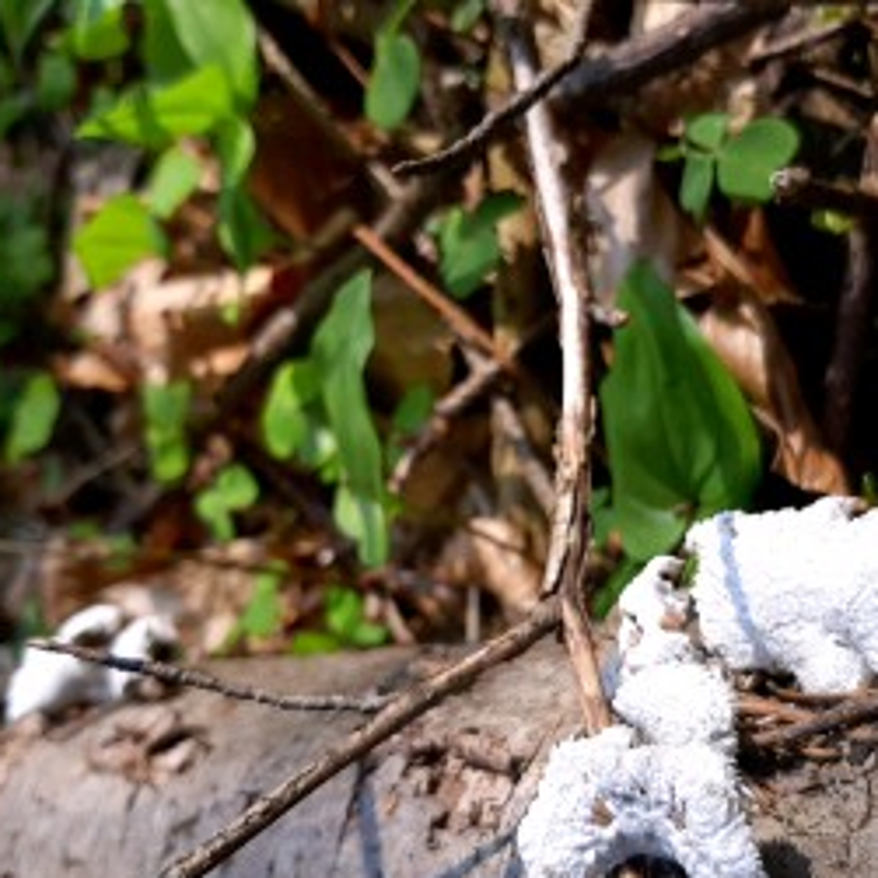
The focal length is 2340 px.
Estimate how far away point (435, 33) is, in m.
0.311
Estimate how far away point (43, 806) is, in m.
0.279
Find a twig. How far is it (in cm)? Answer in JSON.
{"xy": [208, 680], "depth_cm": 23.8}
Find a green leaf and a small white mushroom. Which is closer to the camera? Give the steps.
Green leaf: pixel (669, 421), depth ≈ 26.1 cm
Small white mushroom: pixel (844, 596), depth ≈ 21.6 cm
Compare the depths: 21.6 < 26.1
Answer: small white mushroom
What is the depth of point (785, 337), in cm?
28.4
